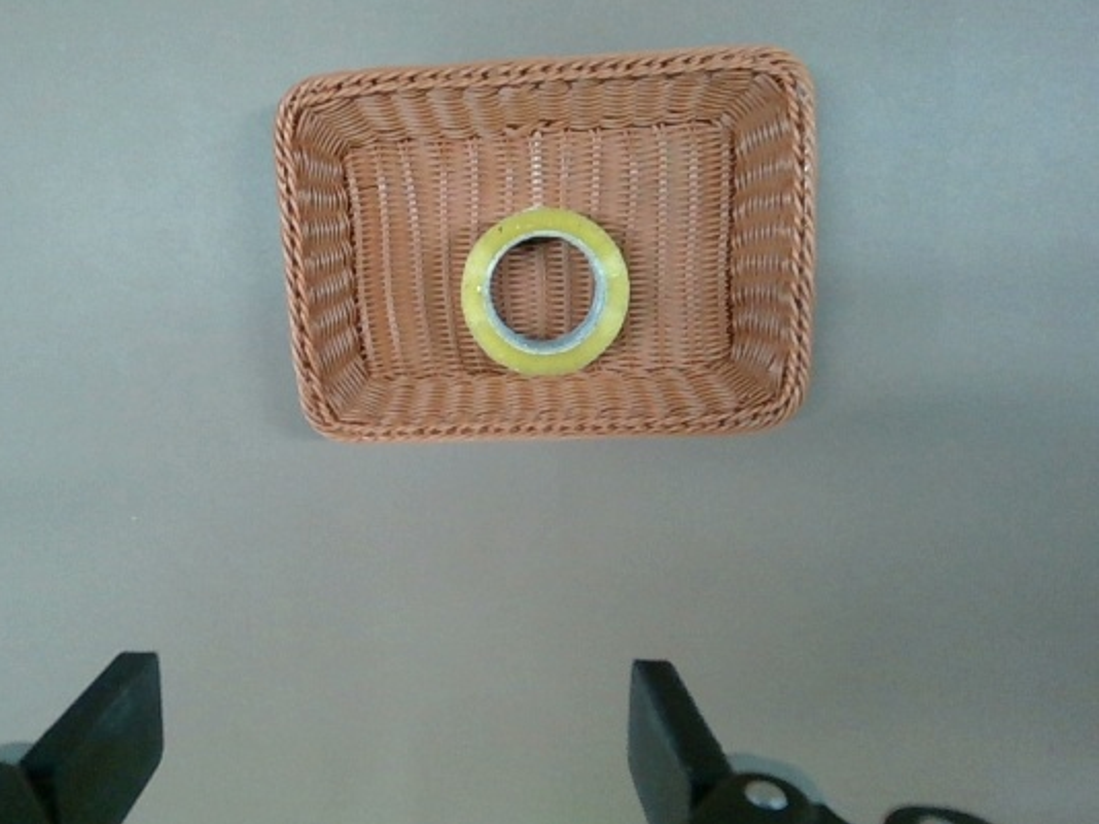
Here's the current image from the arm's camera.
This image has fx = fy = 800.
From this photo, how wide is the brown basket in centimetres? 24.3 centimetres
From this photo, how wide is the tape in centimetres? 11.2 centimetres
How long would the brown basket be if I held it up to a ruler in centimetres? 34.2 centimetres
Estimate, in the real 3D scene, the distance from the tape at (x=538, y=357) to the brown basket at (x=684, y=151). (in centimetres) 17.8 centimetres
